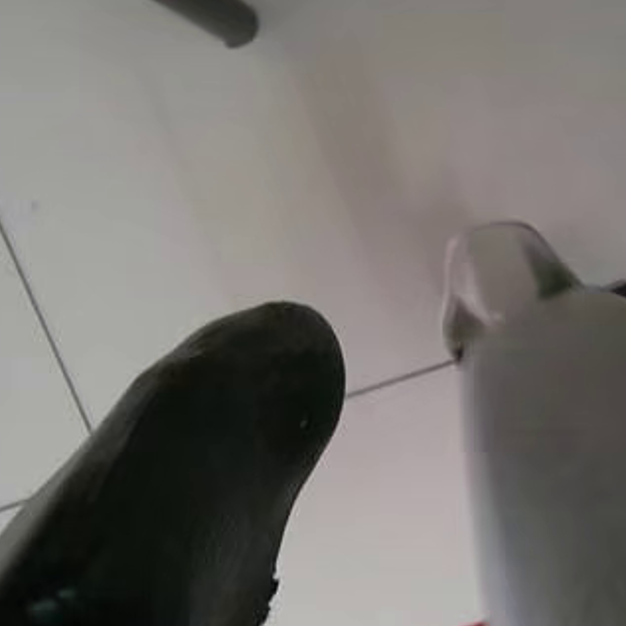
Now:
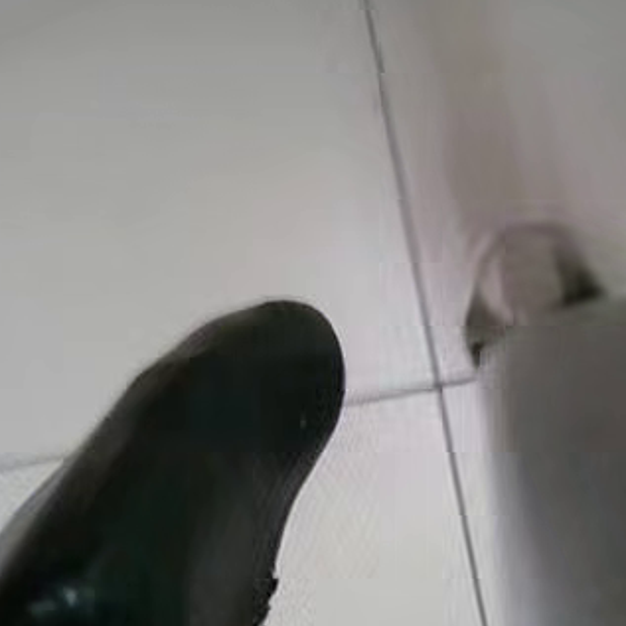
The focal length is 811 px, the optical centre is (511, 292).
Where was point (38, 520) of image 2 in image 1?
on the gripper
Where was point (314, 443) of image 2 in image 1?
on the gripper
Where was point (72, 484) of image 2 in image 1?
on the gripper
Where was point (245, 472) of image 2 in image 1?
on the gripper
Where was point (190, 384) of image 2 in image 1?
on the gripper
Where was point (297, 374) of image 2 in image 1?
on the gripper
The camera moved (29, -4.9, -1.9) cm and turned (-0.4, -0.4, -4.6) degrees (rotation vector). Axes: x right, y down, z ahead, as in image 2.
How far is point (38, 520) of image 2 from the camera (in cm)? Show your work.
Same point in image 1: it moves with the camera, so can't triangulate
Estimated depth: about 6.4 cm
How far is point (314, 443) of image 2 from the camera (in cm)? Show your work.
Same point in image 1: it moves with the camera, so can't triangulate
Estimated depth: about 9.7 cm
